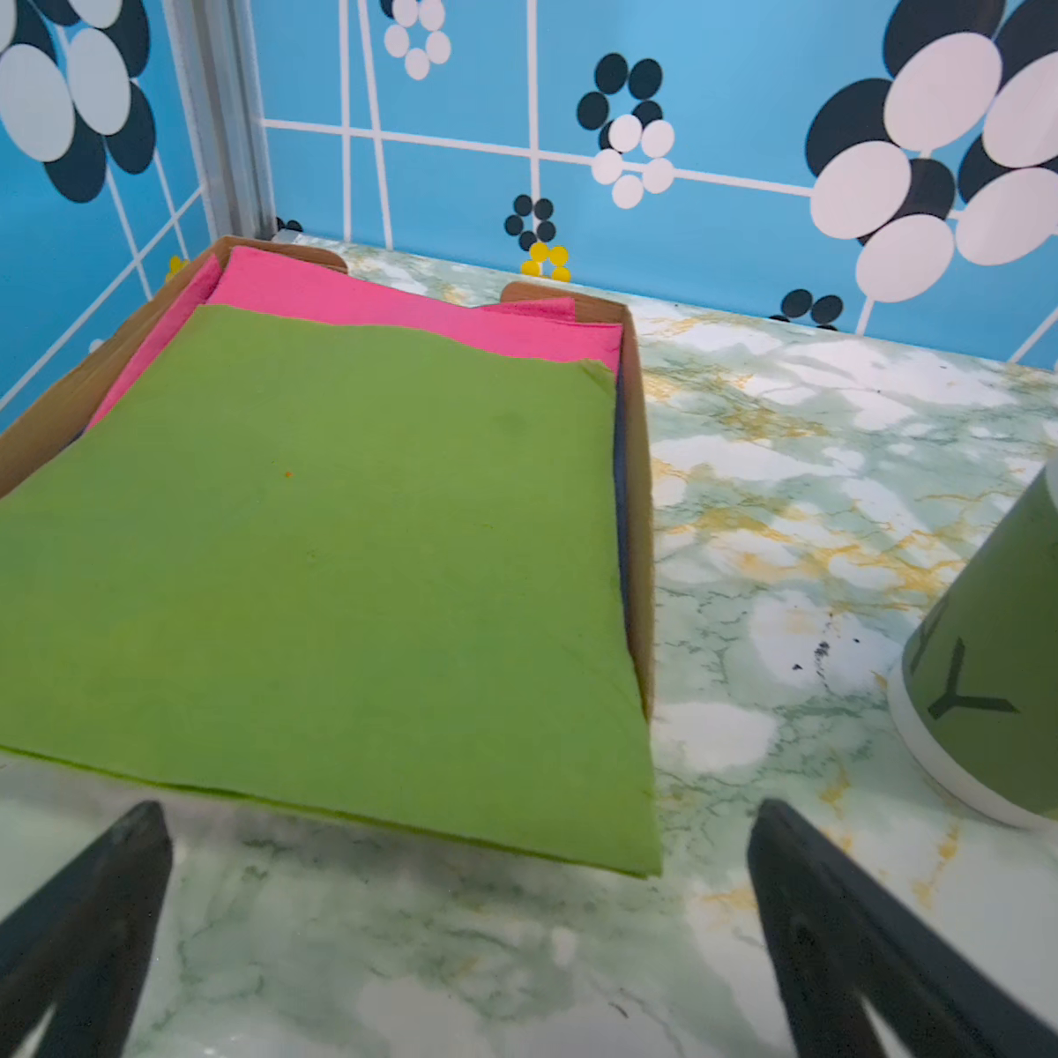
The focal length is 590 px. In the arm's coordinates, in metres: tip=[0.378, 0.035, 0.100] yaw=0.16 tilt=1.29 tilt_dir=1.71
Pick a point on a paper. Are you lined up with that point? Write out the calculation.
Paper: pixel (293, 597)
Where the gripper would land if lowered vertically: (418, 968)
Error right in the image: about -0.040 m
Error up in the image: about 0.067 m
Image right, in the arm's axes = (cos(yaw), sin(yaw)) = (cos(0.16), sin(0.16)) = (0.987, 0.159)
Image up, in the arm's axes = (-sin(yaw), cos(yaw)) = (-0.159, 0.987)
Move = error right * image right + error up * image up = -0.040 * (0.987, 0.159) + 0.067 * (-0.159, 0.987) = (-0.050, 0.060) m
New position = tip + move = (0.378, 0.035) + (-0.050, 0.060) = (0.328, 0.095) m
Length of the move = sqrt((-0.050)^2 + 0.060^2) = 0.078 m
Lined up (within 0.02 m)? 0.078 >= 0.02, so no
